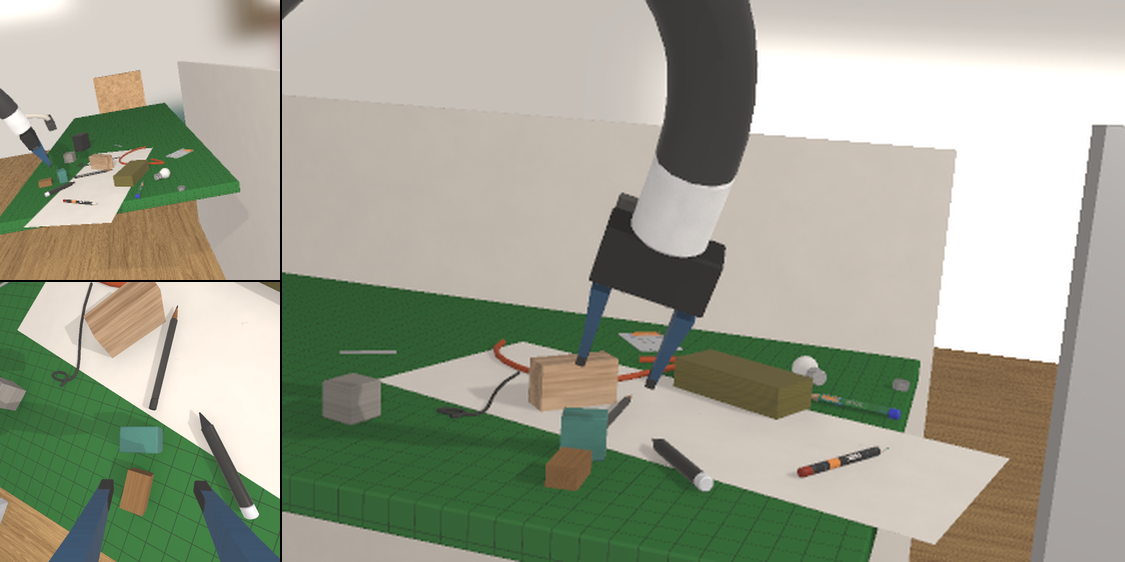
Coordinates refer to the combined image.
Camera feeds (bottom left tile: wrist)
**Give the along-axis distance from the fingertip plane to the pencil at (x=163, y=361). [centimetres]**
10.8cm

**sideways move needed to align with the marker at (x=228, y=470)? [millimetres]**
right by 72mm

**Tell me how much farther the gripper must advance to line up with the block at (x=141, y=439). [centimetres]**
5.3cm

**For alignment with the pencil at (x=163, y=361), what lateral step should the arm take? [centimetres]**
right by 1.7cm

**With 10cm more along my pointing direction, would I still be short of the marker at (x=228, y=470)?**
no

